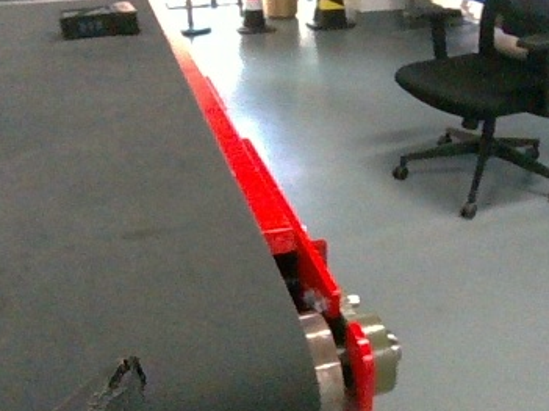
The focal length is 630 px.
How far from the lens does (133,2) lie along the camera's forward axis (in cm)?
150.0

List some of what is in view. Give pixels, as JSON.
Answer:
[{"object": "chair", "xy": [505, 66]}]

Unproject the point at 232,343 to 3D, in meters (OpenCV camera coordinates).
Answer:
(-0.030, 0.098, 0.446)

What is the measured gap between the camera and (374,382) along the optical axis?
17.28 inches

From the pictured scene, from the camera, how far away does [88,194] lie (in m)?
0.657

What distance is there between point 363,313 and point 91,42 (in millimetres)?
902

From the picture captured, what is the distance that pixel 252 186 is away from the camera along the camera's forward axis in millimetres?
658

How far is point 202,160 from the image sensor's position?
2.381 ft

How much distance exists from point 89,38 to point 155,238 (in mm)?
775

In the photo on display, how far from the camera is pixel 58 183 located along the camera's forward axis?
68.3 centimetres

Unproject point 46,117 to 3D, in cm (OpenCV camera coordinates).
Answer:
(-29.8, -11.4, 86.4)

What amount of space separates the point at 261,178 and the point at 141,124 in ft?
0.785

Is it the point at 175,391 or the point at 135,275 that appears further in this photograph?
the point at 135,275

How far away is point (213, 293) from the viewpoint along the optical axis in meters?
0.495

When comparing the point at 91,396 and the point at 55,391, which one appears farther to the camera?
the point at 55,391

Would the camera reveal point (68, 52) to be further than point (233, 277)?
Yes

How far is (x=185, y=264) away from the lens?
53.2cm

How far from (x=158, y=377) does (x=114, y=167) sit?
1.138 ft
